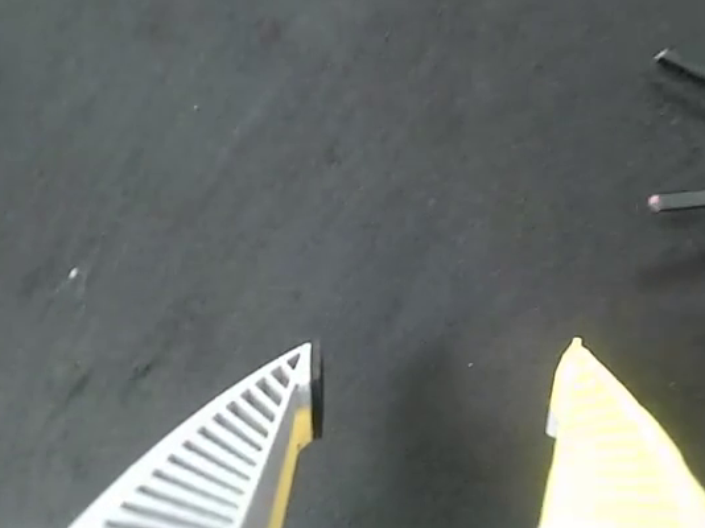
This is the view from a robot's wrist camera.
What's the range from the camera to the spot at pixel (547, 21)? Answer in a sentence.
The z-distance from the camera to the spot at pixel (547, 21) is 0.200 meters.
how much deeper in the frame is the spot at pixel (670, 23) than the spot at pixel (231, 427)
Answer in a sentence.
The depth gap between the spot at pixel (231, 427) and the farther spot at pixel (670, 23) is 0.100 meters.
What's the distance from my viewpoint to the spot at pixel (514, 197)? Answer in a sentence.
Relative to the camera, the spot at pixel (514, 197) sits at a depth of 0.182 meters.
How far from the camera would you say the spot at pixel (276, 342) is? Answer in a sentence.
In camera coordinates, the spot at pixel (276, 342) has a depth of 0.169 meters.
